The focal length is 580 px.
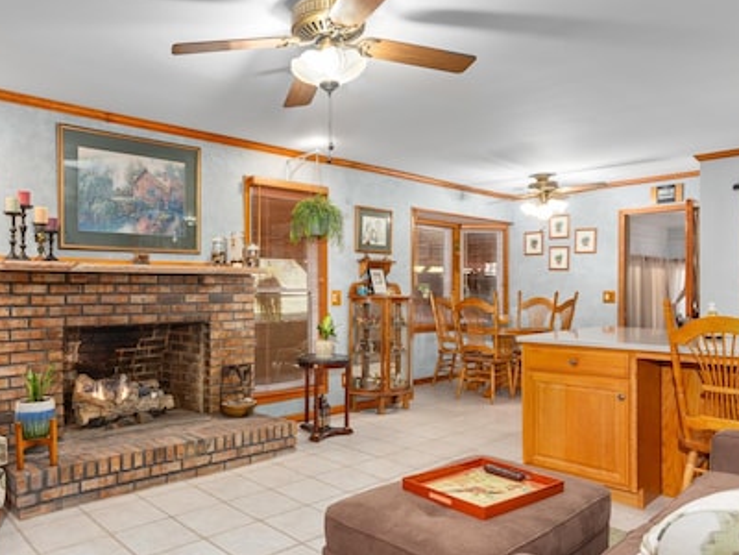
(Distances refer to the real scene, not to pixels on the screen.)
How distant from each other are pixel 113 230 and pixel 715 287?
5.10 m

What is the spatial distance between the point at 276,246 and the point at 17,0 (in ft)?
9.51

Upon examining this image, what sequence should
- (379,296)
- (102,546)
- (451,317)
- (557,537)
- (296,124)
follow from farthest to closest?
(451,317), (379,296), (296,124), (102,546), (557,537)

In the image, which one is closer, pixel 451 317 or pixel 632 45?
pixel 632 45

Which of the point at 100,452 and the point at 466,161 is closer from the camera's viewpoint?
the point at 100,452

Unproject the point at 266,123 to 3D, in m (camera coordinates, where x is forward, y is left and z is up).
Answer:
(4.20, 0.75, 1.11)

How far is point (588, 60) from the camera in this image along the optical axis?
339 centimetres

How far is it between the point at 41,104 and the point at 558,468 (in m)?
3.84

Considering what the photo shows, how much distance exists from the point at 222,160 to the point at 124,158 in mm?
847

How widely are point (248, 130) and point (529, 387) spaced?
2.67m

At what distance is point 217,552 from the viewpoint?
251 cm

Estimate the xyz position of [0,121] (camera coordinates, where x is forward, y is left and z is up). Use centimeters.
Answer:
(330, 224, 95)

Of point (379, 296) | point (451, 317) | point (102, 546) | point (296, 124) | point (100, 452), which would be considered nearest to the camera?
point (102, 546)

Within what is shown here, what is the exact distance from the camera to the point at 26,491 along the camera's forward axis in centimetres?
274

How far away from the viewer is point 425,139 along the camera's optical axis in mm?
4893

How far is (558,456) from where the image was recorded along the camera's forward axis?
11.6ft

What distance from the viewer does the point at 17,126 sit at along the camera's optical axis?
337 centimetres

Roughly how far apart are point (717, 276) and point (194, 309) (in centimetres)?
454

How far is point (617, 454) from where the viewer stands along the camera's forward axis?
10.9 ft

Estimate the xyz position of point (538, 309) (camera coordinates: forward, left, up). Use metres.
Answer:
(7.59, -2.04, -0.41)

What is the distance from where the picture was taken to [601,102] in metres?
4.16

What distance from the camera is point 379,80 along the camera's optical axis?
138 inches

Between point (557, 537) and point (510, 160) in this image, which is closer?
point (557, 537)
